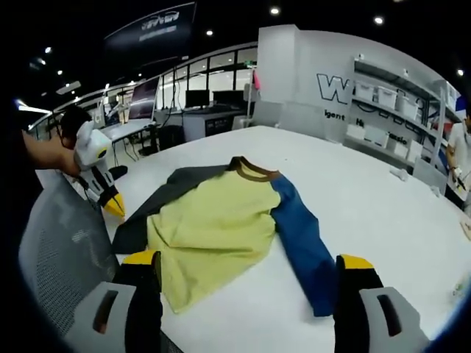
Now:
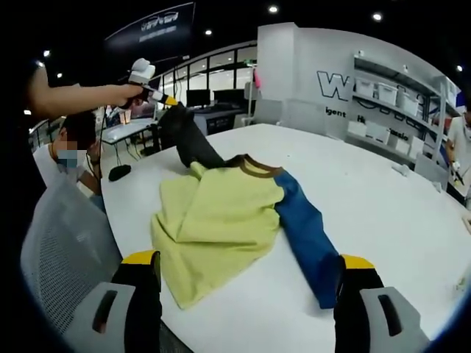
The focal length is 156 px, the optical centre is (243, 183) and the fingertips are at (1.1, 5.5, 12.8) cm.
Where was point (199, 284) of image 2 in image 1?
[194, 289]
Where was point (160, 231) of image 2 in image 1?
[154, 235]
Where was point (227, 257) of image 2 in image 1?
[222, 262]
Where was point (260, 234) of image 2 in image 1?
[255, 240]
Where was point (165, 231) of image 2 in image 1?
[159, 235]
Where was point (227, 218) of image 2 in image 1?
[223, 223]
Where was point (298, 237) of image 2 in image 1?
[294, 244]
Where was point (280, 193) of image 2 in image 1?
[277, 198]
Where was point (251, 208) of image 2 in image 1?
[246, 213]
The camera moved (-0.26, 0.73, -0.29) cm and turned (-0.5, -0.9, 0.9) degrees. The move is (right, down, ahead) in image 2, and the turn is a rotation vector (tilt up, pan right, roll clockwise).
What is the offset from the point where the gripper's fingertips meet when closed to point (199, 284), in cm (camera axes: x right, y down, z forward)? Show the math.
Same point in image 1: (194, 289)
Lens distortion: too large to triangulate
Estimated depth ≈ 17.0 cm
Right of the camera ≈ -5.9 cm
Down from the camera ≈ 13.4 cm
From the fingertips = (right, down, depth) − fingertips = (-5.9, 13.4, 17.0) − (1.1, 5.5, 12.8) = (-7.0, 7.9, 4.2) cm
Between the fingers? no
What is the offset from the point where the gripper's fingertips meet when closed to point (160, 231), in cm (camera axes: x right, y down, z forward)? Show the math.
Same point in image 1: (154, 235)
Lens distortion: too large to triangulate
Estimated depth ≈ 23.2 cm
Right of the camera ≈ -14.5 cm
Down from the camera ≈ 8.2 cm
From the fingertips = (right, down, depth) − fingertips = (-14.5, 8.2, 23.2) − (1.1, 5.5, 12.8) = (-15.6, 2.7, 10.4) cm
Between the fingers? no
